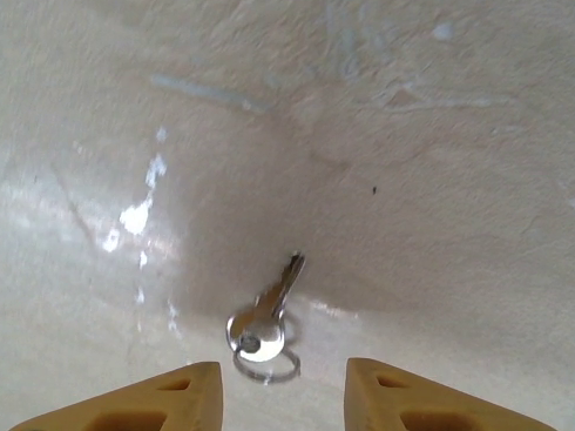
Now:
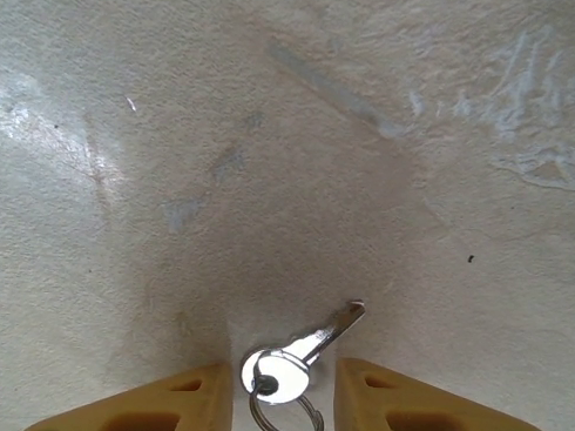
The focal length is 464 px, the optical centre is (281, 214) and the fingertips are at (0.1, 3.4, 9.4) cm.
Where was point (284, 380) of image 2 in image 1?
[263, 338]
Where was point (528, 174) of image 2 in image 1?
[387, 106]
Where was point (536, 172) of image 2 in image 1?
[393, 101]
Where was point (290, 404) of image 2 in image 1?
[274, 358]
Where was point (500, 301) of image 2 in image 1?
[420, 220]
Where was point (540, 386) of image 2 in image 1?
[500, 292]
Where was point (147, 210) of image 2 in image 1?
[113, 222]
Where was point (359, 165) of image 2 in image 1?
[250, 141]
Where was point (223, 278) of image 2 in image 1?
[186, 261]
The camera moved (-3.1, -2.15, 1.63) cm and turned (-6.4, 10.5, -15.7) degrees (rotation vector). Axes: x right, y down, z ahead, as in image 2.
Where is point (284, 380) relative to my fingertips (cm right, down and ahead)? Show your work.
Same point in image 1: (263, 338)
Lens distortion: small
Corrected for the turn = (263, 338) rotated by (6.4, -10.5, 15.7) degrees = (152, 266)
Parallax in x = 152 - 284 = -132 px
Pixels from centre = 152 - 281 = -129 px
Depth = (focal length · move right - pixels from centre · move ahead) / parallax = (464 · (-3.1) - (-129) · 1.63) / (-132) = (-1438.4 - (-210.27)) / (-132) = -1228.13 / (-132) = 9.3 cm
Right of the camera = (x - centre x) · depth / focal length = (284 - 281) · 9.3 / 464 = 0.1 cm
Down from the camera = (y - centre y) · depth / focal length = (380 - 214) · 9.3 / 464 = 3.3 cm
From the fingertips = (right, down, depth) - fingertips = (0.1, 3.3, 9.3) - (0.1, 3.4, 9.4) = (0.0, -0.1, -0.1) cm
Would the fingertips close on that exact spot? yes
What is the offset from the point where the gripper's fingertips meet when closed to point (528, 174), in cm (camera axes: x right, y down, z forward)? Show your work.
Same point in image 1: (387, 106)
Lens distortion: small
Corrected for the turn = (387, 106) rotated by (6.4, -10.5, 15.7) degrees = (335, 76)
Parallax in x = 335 - 528 = -193 px
Pixels from centre = 335 - 281 = 54 px
Depth = (focal length · move right - pixels from centre · move ahead) / parallax = (464 · (-3.1) - 54 · 1.63) / (-193) = (-1438.4 - 88.02) / (-193) = -1526.42 / (-193) = 7.9 cm
Right of the camera = (x - centre x) · depth / focal length = (528 - 281) · 7.9 / 464 = 4.2 cm
Down from the camera = (y - centre y) · depth / focal length = (174 - 214) · 7.9 / 464 = -0.7 cm
From the fingertips = (right, down, depth) - fingertips = (4.2, -0.7, 7.9) - (0.1, 3.4, 9.4) = (4.1, -4.1, -1.5) cm
Would the fingertips close on that exact spot? no
